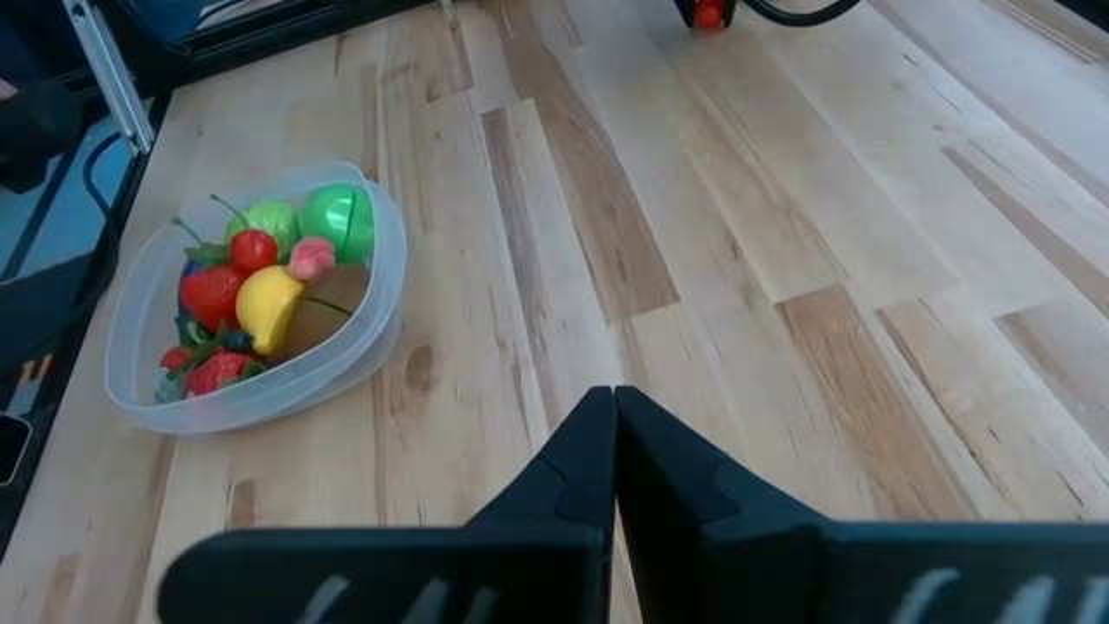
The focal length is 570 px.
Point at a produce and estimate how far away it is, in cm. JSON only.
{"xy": [271, 288], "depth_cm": 31.5}
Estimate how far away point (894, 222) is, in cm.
31.7
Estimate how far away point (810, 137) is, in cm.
36.9
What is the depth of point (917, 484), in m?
0.240
